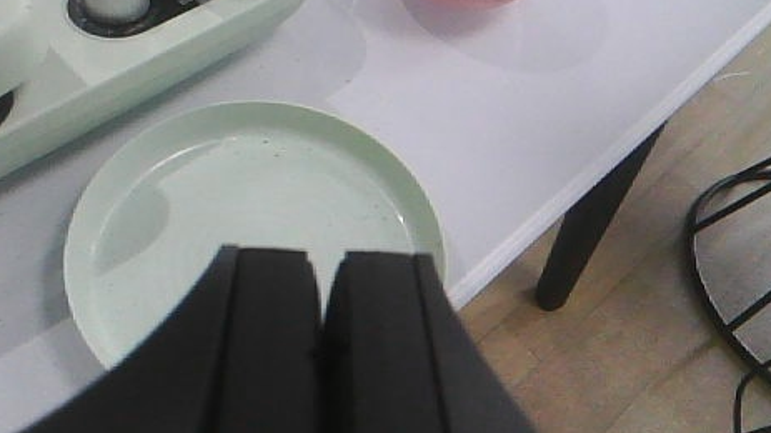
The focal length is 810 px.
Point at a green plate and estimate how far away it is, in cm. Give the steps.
Position in the image: (272, 175)
Edge pixels: (65, 261), (406, 169)
Size in pixels = sqrt((406 - 65)^2 + (261 - 169)^2) = 353 px
Real size ≈ 17.9 cm
Distance from the camera = focal length * real size / size in pixels = 810 * 17.9 / 353 = 41.1 cm
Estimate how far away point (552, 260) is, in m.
1.234
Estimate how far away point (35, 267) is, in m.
0.399
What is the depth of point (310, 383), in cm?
8.5
